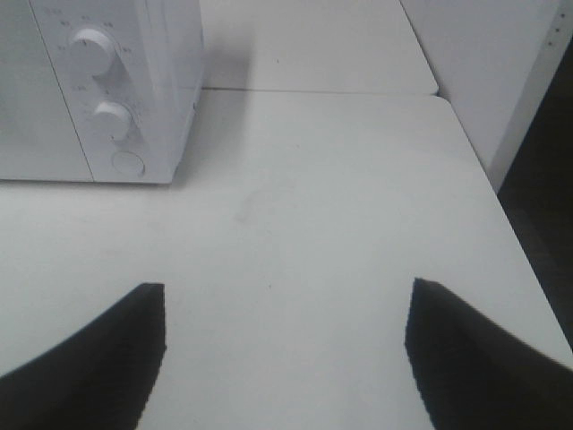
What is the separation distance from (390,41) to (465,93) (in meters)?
0.249

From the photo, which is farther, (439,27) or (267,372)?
(439,27)

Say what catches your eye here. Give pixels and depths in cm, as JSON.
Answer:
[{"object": "microwave", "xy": [98, 89], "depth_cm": 45.1}]

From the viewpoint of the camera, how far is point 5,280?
1.490 feet

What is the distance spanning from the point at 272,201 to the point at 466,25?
0.407 metres

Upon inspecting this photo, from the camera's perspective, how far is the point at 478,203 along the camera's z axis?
1.825ft

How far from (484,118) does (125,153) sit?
1.543 ft

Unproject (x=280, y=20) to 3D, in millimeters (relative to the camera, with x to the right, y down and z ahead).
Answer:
(-11, -364, 923)

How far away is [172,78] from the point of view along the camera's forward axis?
52.3cm

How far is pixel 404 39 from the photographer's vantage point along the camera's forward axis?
0.875 meters

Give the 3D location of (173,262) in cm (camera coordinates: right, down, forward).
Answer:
(-12.0, 7.0, 47.5)

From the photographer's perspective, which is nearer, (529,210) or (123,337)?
(123,337)

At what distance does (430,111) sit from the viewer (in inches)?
27.70

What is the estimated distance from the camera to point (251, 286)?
45.6 cm

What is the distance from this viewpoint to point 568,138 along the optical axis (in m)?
1.856

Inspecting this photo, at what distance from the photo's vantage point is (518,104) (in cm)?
54.1

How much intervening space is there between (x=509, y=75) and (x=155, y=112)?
1.397 feet

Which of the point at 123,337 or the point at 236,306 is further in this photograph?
the point at 236,306
